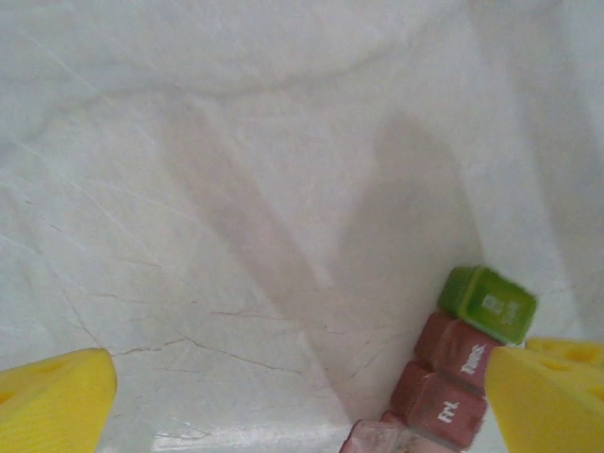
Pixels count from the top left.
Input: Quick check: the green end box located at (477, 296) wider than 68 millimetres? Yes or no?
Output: no
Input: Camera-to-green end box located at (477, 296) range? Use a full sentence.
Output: Looking through the camera, the green end box located at (477, 296) is about 182 millimetres away.
